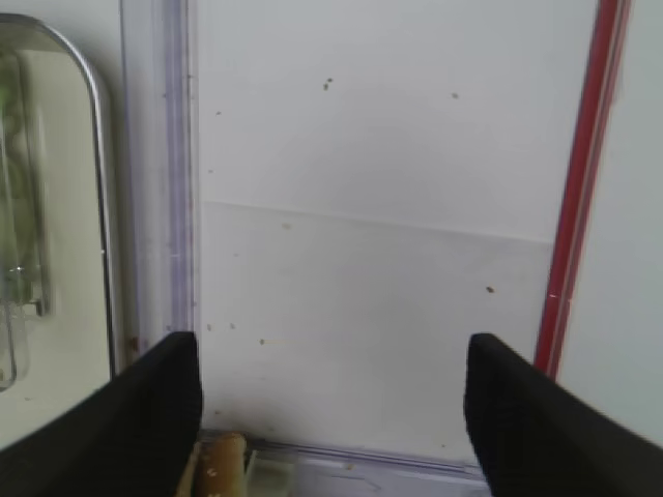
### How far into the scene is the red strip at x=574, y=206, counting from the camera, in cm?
20.5 cm

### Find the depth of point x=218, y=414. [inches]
9.7 in

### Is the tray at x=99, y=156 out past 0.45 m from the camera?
no

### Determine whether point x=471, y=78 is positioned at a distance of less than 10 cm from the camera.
no

